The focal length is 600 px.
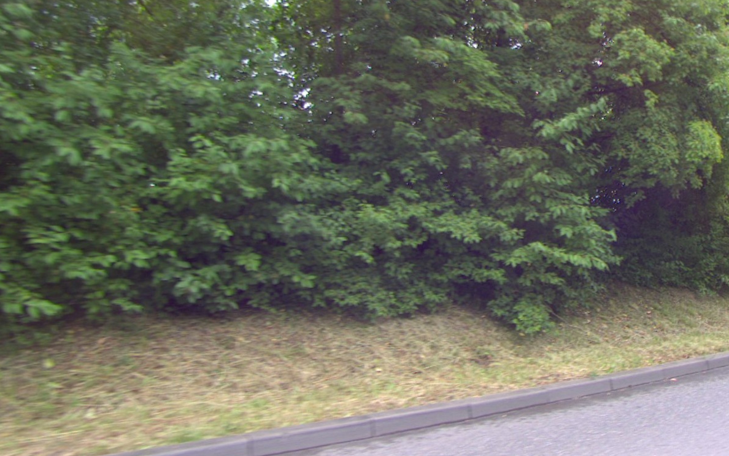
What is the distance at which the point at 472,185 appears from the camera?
850cm

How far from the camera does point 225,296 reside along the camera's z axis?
6851mm

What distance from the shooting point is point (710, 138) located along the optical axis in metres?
8.06

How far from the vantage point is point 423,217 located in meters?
7.76

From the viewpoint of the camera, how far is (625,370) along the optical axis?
6550 millimetres

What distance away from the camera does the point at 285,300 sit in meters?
7.44

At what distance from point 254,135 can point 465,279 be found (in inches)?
152

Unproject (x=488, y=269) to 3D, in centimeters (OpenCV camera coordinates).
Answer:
(168, 53, 802)

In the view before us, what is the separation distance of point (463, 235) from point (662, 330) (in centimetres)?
343

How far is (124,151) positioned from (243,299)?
207 centimetres

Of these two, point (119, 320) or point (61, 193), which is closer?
point (61, 193)

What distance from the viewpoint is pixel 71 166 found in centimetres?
655

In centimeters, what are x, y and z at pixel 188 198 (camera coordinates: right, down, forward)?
(-189, -30, 675)

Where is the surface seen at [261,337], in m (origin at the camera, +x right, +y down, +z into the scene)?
(-1.12, 1.16, 6.73)

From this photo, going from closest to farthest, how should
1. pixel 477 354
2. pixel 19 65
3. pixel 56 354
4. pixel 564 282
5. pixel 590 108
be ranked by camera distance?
pixel 56 354 → pixel 19 65 → pixel 477 354 → pixel 590 108 → pixel 564 282

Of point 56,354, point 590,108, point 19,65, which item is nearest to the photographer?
point 56,354

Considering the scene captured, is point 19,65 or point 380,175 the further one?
point 380,175

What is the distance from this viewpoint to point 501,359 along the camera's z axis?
6982 millimetres

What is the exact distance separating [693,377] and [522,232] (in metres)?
3.45

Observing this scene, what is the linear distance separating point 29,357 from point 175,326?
1334mm

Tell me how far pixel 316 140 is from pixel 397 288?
217 centimetres

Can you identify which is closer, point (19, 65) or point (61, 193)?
point (61, 193)

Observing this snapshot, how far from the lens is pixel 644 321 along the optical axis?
952cm
